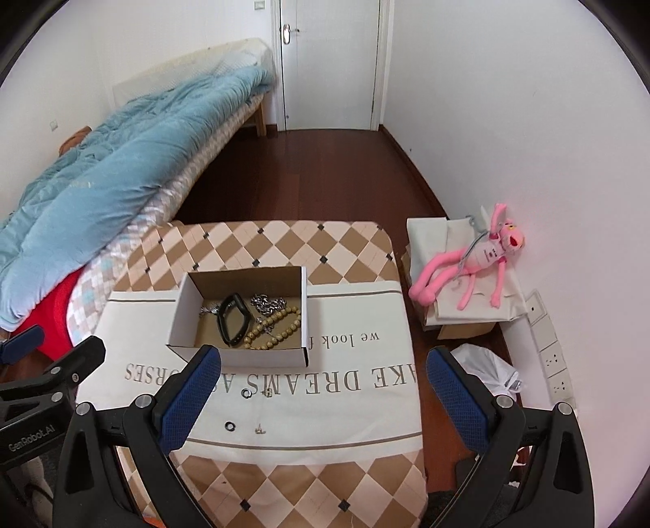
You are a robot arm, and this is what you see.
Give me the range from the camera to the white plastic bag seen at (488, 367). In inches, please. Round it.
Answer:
I'd estimate 23 inches.
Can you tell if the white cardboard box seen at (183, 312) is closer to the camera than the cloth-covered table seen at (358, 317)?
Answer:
yep
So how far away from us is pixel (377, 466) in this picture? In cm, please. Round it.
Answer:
It's 24 centimeters away.
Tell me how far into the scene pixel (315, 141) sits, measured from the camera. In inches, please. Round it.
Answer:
The depth is 72 inches.
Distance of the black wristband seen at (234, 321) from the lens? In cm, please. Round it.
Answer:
The depth is 36 centimeters.
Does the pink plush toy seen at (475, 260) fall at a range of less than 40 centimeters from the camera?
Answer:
nope
